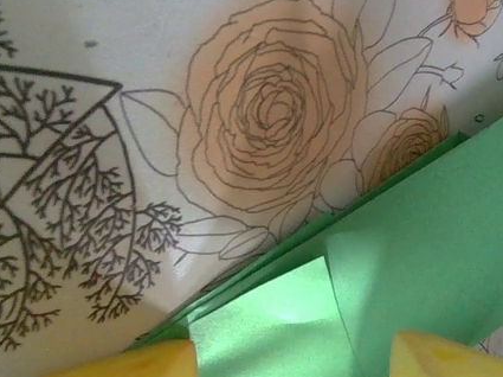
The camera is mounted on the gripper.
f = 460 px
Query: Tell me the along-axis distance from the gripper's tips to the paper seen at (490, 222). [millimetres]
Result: 45 millimetres from the fingertips.
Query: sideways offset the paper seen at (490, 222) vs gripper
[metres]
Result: About 0.058 metres to the right.
